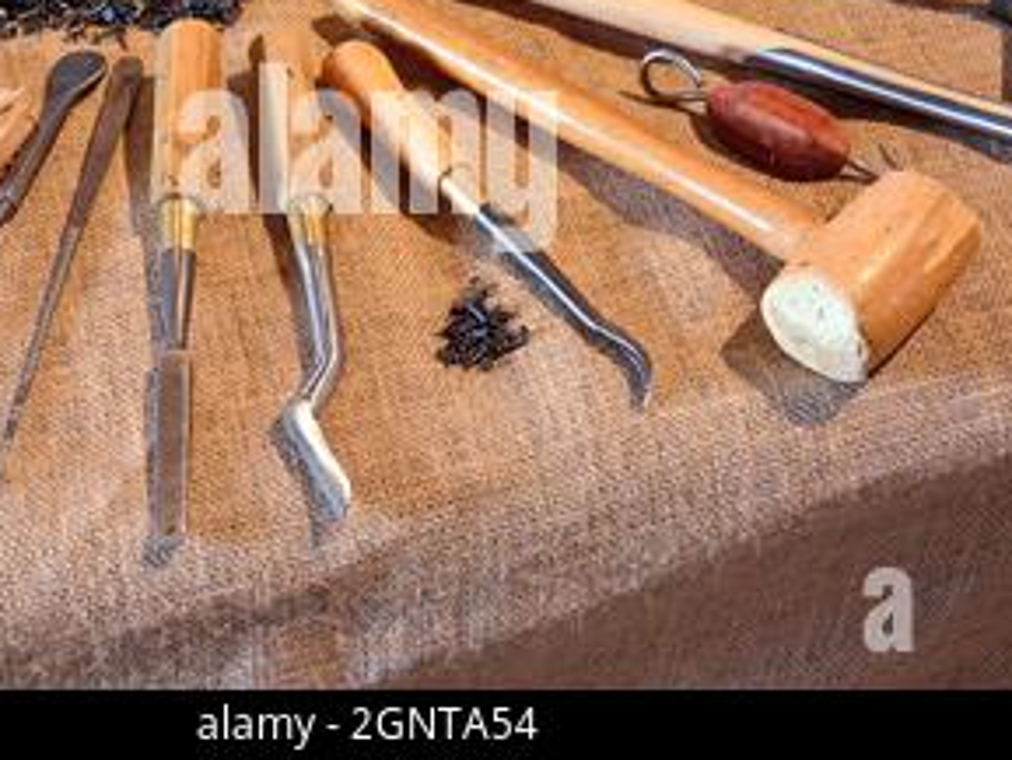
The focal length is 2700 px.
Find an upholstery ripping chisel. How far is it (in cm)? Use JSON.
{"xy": [180, 253], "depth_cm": 102.6}
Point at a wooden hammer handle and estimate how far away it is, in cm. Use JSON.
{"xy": [695, 26], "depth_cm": 110.9}
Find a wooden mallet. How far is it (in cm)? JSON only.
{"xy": [821, 264], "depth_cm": 98.5}
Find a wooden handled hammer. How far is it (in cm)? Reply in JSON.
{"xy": [821, 68], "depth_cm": 109.2}
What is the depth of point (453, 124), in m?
1.09
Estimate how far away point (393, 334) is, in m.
1.02
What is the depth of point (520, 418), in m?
0.99
